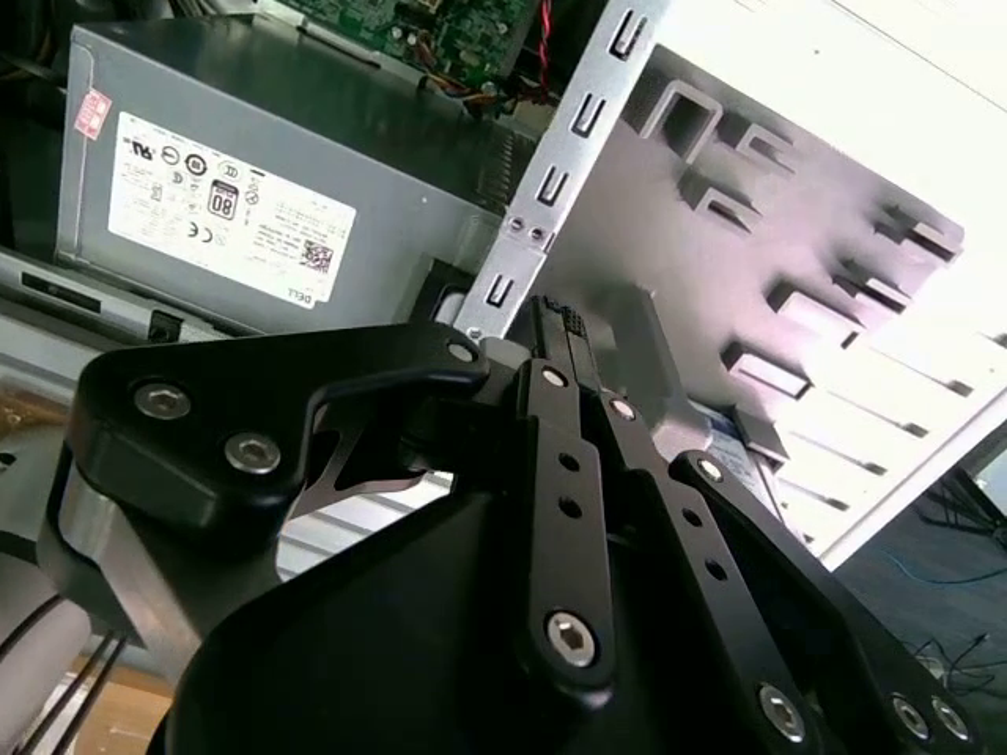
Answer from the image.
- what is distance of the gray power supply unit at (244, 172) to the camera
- The gray power supply unit at (244, 172) sits about 0.199 m away.
